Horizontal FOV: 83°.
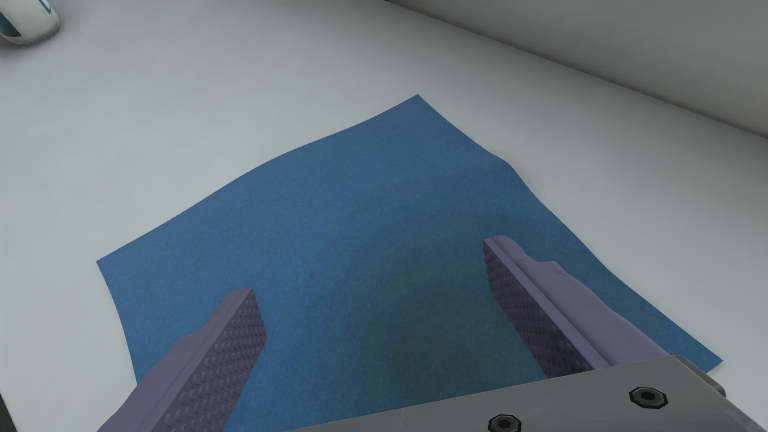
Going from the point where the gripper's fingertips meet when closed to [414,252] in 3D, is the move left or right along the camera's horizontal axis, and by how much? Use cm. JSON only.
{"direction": "right", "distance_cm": 2.2}

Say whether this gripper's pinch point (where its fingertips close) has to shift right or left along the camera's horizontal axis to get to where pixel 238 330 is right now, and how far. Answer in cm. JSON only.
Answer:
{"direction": "left", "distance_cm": 4.8}

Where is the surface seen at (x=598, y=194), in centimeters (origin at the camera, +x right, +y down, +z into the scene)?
(12.8, -1.3, 26.0)

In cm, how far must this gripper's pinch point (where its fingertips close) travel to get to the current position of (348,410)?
6.8

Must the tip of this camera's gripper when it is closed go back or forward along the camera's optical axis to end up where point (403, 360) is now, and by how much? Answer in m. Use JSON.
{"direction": "forward", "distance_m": 0.035}

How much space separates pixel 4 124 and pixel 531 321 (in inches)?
18.60

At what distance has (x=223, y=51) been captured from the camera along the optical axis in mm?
406

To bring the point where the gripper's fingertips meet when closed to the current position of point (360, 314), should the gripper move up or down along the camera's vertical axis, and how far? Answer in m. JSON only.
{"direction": "down", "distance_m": 0.022}

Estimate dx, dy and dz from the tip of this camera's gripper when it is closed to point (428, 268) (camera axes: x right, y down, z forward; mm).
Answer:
(30, -1, 63)

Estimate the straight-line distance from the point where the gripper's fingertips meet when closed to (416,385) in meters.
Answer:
0.061

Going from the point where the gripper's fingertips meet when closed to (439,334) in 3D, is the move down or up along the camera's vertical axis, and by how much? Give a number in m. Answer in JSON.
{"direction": "down", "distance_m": 0.030}

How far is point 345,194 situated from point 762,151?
25.4cm

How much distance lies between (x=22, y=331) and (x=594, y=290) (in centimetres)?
32.7

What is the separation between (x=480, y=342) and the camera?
0.715 feet

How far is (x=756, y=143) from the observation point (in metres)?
0.265

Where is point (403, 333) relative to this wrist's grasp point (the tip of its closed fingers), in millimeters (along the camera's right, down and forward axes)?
(15, 30, 43)

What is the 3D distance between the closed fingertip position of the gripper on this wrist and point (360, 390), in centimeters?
6.2

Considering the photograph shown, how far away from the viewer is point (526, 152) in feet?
0.938

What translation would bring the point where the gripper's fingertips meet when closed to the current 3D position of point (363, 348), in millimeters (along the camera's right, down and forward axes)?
(-6, 37, 41)

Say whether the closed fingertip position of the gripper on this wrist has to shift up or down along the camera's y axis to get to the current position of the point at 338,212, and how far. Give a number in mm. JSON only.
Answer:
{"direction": "up", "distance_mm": 33}
